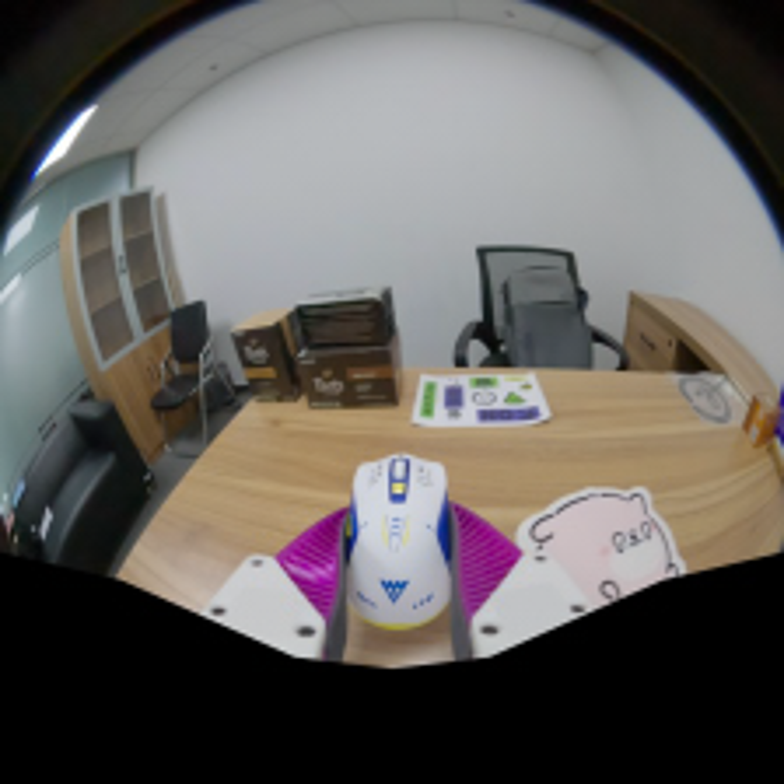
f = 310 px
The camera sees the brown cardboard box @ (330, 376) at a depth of 463 mm.
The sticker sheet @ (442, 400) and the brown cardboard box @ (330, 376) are 177 mm apart.
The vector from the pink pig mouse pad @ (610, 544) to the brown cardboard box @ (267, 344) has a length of 548 mm.
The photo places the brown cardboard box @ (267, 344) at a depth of 476 mm.
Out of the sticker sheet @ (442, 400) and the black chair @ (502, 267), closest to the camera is the sticker sheet.
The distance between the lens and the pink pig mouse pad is 212 mm.
